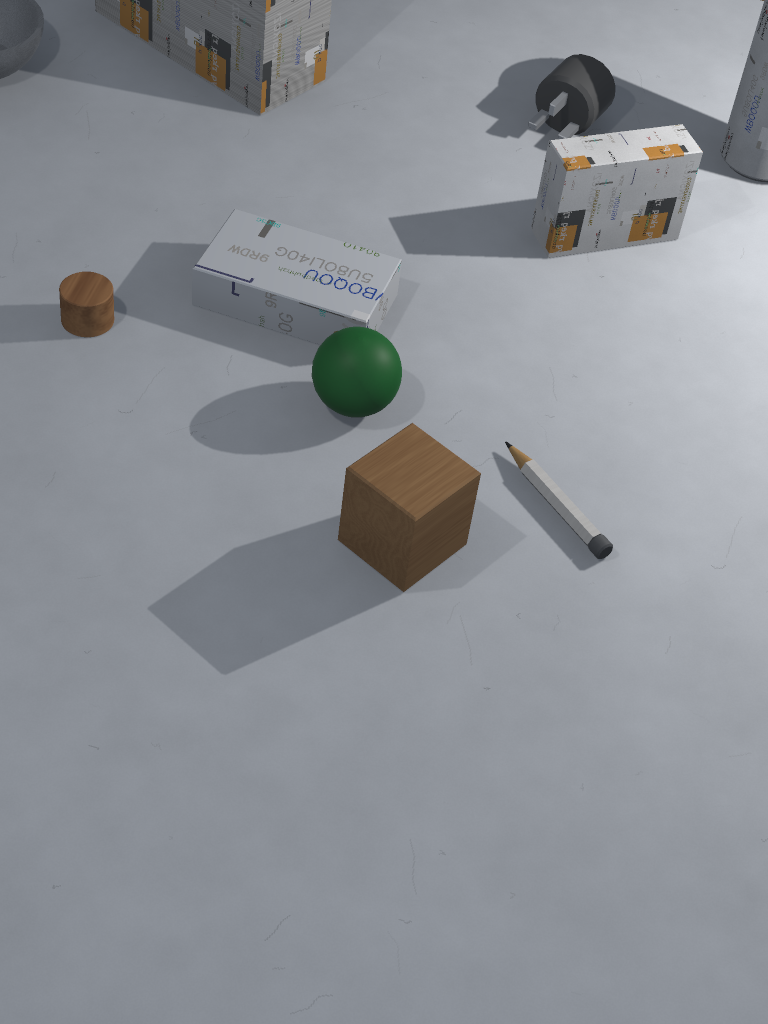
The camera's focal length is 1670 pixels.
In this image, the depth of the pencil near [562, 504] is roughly 86.3cm.
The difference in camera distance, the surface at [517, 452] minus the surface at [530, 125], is -19.8cm.
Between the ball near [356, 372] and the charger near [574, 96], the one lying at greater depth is the charger.
